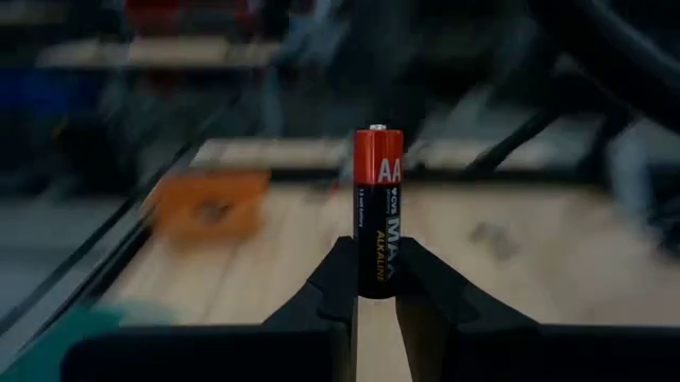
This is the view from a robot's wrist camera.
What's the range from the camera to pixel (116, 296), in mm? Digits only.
387
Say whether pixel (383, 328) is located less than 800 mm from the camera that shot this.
yes
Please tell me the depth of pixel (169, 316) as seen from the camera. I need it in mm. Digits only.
363
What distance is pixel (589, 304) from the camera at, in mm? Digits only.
388
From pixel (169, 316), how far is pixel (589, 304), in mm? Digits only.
465
